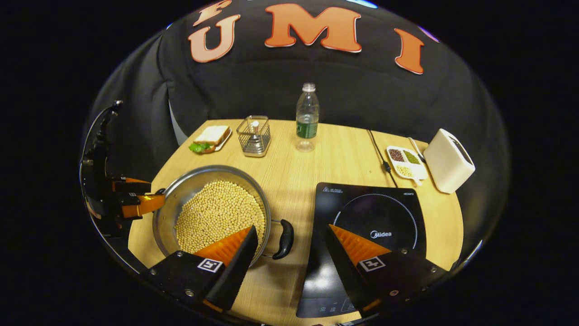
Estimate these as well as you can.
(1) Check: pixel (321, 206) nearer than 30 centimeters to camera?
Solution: yes
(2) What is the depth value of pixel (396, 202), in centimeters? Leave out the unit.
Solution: 24.5
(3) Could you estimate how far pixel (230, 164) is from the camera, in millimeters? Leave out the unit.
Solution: 408
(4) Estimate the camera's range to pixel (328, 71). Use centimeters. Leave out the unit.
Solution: 43.4
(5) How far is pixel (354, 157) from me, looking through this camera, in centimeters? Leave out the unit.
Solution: 42.4
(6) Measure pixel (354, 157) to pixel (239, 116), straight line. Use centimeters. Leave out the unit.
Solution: 64.3
